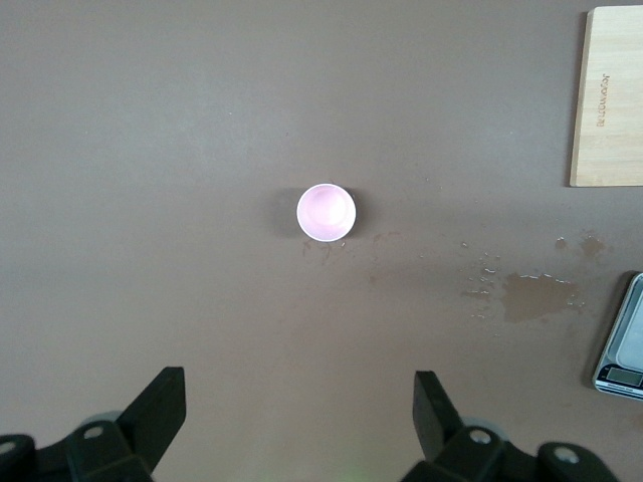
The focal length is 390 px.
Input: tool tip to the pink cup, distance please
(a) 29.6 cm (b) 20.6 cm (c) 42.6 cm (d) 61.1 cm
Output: c
